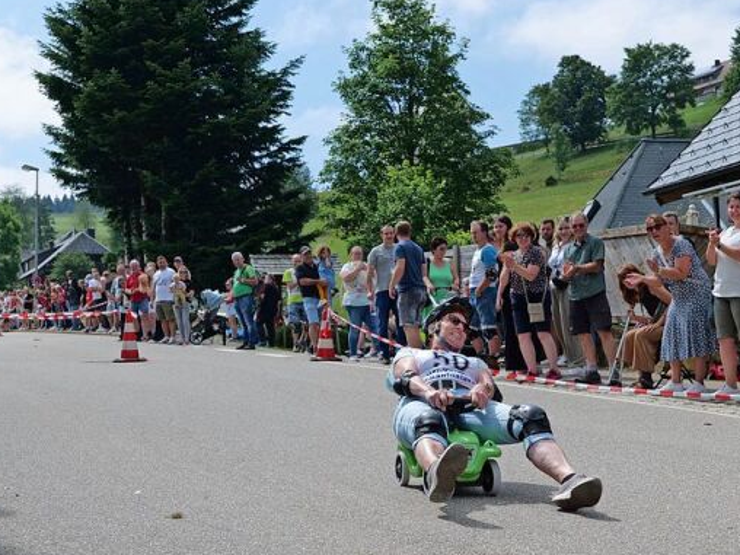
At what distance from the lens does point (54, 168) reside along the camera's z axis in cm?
4859

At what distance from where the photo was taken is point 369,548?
18.1 feet

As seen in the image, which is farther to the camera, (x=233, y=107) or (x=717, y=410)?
(x=233, y=107)

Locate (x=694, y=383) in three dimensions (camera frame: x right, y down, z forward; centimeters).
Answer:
(349, 114, 1305)

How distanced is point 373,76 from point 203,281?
3169 centimetres

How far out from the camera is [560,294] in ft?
54.2

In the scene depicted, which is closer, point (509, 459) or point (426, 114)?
point (509, 459)

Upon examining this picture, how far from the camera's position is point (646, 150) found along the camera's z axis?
63.7 metres

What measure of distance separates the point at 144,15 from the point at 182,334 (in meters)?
19.9

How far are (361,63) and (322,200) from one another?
29.3 ft

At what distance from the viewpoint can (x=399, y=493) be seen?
7.06 meters

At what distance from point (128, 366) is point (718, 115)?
14.0m

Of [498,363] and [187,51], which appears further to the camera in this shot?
[187,51]

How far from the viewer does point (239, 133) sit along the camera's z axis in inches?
1793

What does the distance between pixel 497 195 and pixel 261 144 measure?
1243 inches

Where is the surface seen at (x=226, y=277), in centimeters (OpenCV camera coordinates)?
(-520, 2, 4543)

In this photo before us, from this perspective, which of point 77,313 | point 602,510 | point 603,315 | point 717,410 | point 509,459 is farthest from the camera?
point 77,313

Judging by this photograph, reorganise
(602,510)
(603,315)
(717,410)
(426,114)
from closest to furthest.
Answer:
(602,510) → (717,410) → (603,315) → (426,114)

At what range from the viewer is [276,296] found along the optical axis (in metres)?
25.5

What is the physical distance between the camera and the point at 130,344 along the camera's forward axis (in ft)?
68.9

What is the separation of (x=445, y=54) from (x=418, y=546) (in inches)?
2769

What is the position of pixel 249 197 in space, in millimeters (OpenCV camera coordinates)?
(-4426, -2954, 46331)

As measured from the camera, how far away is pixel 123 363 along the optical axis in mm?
20137
